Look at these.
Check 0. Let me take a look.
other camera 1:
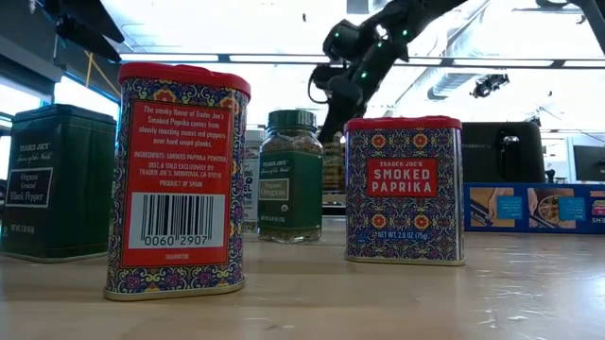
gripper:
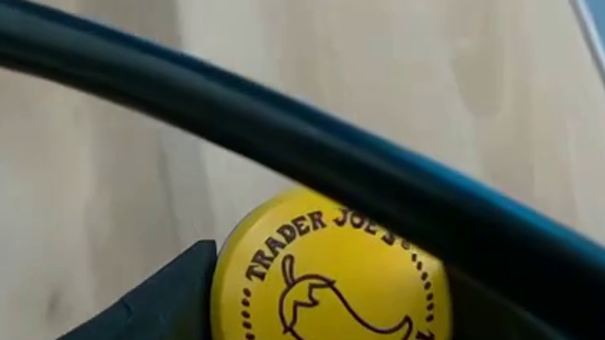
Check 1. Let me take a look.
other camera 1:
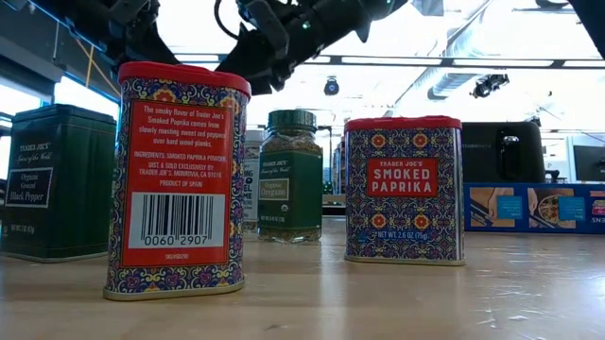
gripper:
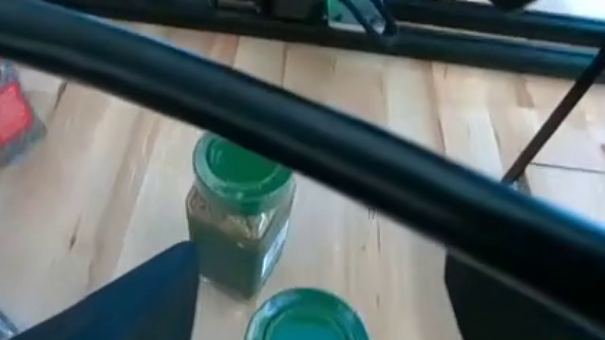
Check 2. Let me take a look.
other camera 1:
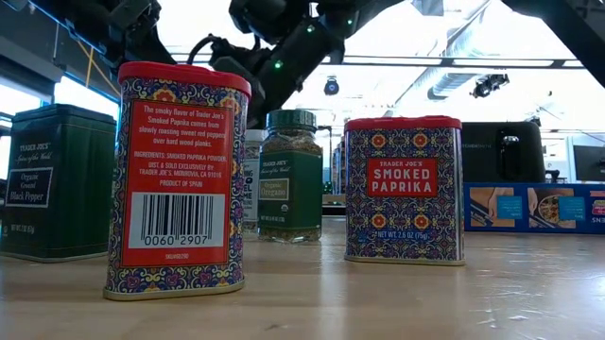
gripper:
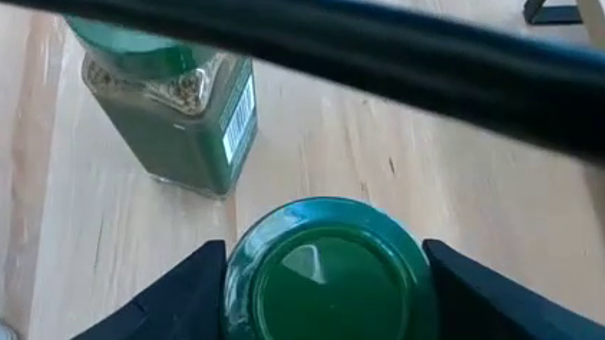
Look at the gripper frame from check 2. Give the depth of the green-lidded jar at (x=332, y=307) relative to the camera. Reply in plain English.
8.7 cm from the camera.

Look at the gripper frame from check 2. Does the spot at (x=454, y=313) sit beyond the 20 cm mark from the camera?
No

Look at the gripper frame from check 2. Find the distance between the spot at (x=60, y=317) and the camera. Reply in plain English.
Somewhere near 18.8 cm.

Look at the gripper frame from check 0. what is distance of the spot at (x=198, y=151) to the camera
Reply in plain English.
Close to 25.9 cm.

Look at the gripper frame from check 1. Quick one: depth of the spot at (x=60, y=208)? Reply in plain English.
About 29.3 cm from the camera.

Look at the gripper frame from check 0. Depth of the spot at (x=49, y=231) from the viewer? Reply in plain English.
Roughly 24.1 cm from the viewpoint.

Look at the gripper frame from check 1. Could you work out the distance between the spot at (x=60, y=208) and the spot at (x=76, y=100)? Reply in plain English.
~9.8 cm

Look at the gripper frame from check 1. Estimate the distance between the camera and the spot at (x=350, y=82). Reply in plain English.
The depth is 40.3 cm.

